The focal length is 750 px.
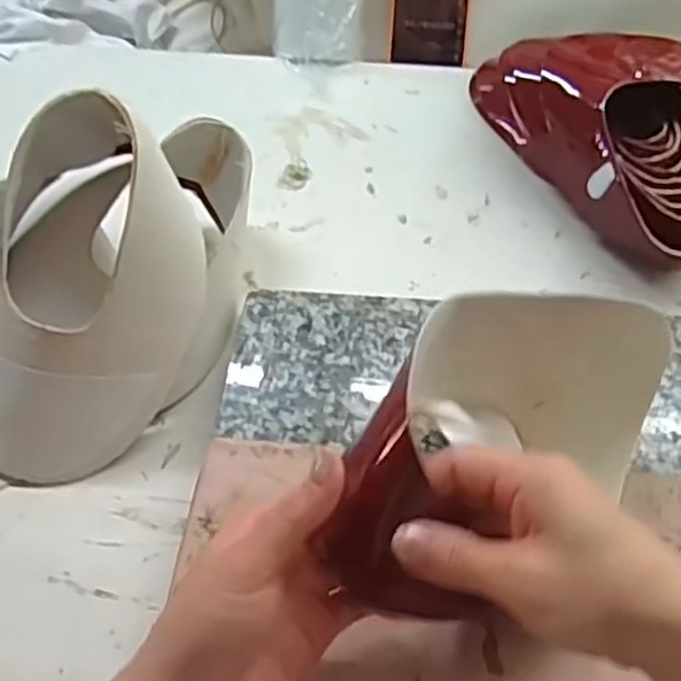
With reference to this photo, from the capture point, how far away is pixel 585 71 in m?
0.583

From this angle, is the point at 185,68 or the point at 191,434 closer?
the point at 191,434

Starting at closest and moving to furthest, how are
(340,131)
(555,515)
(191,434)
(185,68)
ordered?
(555,515)
(191,434)
(340,131)
(185,68)

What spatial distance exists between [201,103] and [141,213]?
0.310 metres

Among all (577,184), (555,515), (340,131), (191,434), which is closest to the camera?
(555,515)

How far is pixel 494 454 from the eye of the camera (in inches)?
11.98

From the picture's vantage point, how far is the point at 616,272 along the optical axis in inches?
22.89

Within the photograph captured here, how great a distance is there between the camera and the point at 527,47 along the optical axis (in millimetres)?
641

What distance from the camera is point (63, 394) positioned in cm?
47.0

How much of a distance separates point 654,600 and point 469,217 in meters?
0.411

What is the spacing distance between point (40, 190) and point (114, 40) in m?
0.374

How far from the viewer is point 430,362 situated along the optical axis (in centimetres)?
36.9

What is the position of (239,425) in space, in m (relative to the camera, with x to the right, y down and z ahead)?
(-0.063, 0.053, 0.476)

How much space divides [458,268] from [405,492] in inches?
11.46

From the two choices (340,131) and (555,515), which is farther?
(340,131)

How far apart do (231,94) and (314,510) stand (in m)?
0.530

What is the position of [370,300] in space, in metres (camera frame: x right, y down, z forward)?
(0.022, -0.029, 0.540)

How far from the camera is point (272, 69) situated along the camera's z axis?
0.749 m

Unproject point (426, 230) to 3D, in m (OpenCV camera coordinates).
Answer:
(0.071, -0.090, 0.613)

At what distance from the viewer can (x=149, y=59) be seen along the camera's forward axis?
0.786 metres

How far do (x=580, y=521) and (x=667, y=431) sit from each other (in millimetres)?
218

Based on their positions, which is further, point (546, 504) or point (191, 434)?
point (191, 434)

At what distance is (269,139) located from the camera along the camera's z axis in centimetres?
70.1
